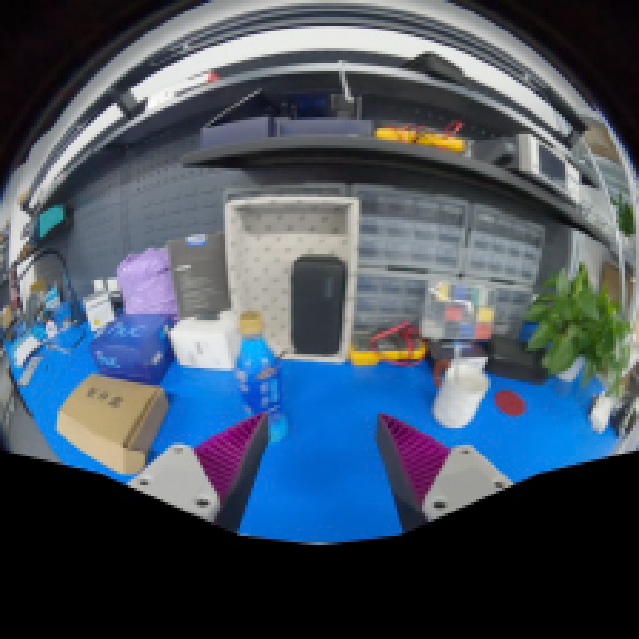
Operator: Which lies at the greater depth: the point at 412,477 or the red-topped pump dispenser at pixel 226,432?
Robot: The camera can't see the red-topped pump dispenser from here.
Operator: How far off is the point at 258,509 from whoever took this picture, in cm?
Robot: 28.6 centimetres
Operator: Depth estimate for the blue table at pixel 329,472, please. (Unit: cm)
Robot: 35.8 centimetres
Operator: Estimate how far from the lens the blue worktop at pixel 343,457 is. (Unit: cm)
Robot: 38.4 centimetres
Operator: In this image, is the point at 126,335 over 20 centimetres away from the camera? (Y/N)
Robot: Y
